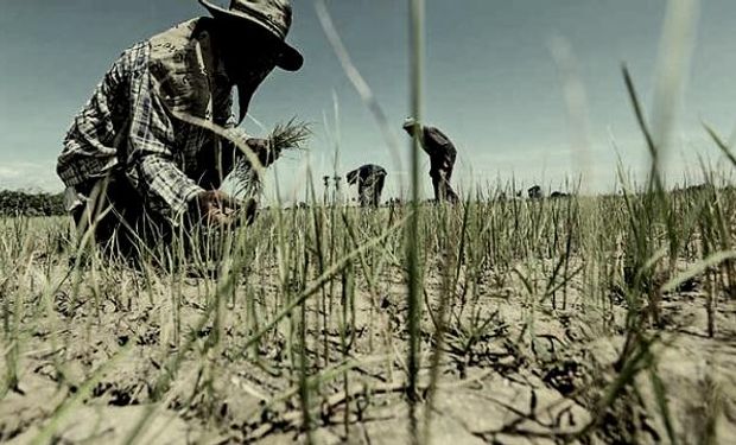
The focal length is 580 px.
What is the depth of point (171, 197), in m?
1.910
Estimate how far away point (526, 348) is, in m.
1.077
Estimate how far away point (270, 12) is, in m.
2.207
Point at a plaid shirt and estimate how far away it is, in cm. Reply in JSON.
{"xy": [150, 121], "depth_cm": 201.2}
